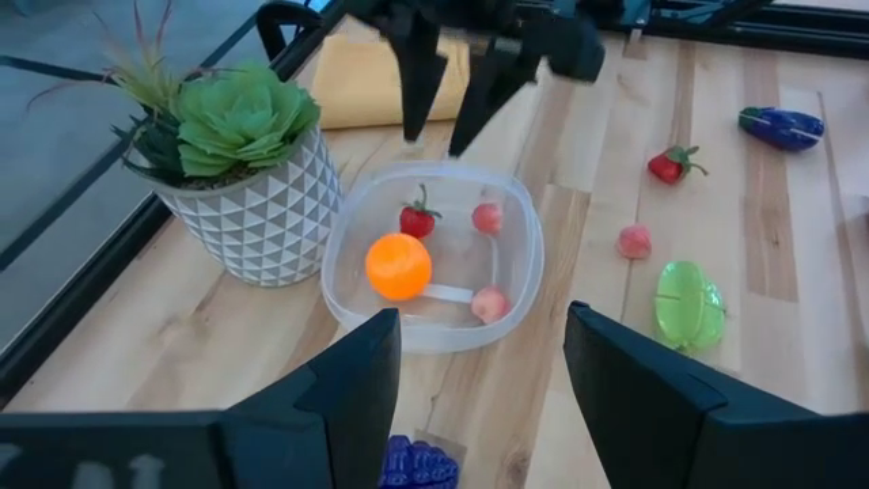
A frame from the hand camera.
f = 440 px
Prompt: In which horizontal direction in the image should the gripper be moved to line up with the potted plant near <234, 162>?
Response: left

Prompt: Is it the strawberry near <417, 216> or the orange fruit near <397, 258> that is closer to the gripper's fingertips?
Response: the orange fruit

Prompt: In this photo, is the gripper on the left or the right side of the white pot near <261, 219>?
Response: right

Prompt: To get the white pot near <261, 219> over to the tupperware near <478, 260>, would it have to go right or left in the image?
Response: right

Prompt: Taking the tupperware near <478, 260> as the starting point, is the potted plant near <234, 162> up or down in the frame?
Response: up

